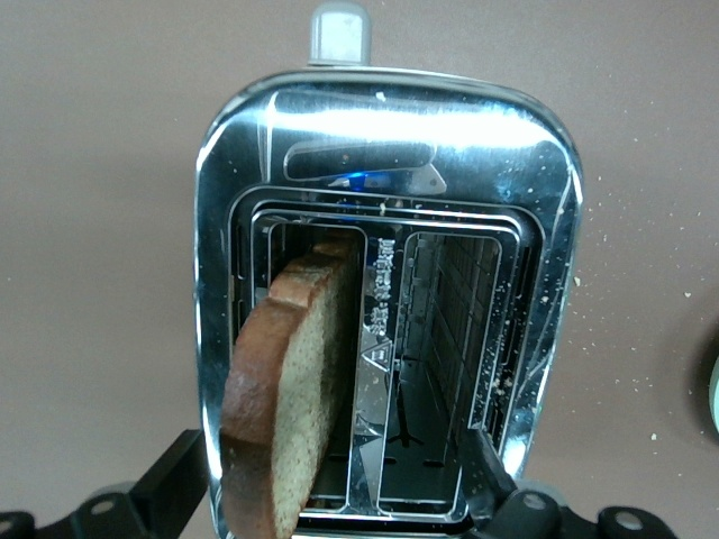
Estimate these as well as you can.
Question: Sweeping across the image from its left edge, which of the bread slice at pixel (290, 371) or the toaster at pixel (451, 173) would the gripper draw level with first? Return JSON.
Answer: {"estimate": "the bread slice"}

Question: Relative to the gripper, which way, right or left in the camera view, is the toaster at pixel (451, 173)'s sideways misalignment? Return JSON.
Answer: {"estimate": "right"}

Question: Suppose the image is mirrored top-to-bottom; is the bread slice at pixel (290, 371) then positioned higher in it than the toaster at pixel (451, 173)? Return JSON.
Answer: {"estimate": "yes"}

